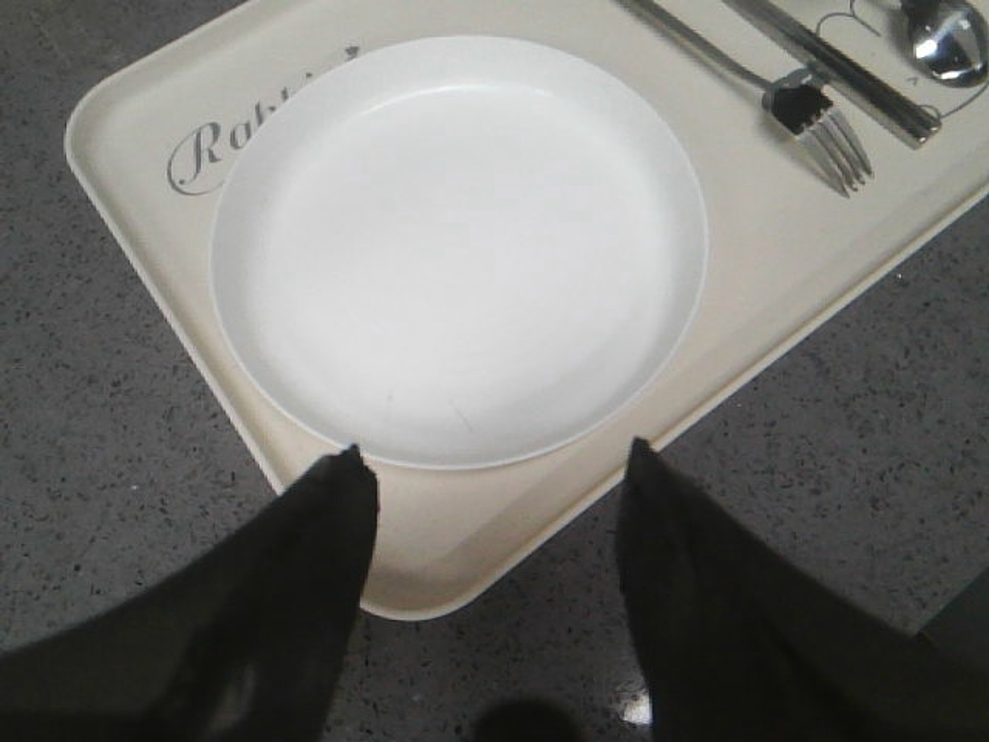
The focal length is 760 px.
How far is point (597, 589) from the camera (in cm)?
24.8
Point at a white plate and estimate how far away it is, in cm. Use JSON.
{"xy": [458, 258], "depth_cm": 29.8}
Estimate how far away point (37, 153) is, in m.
0.333
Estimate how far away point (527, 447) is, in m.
0.256
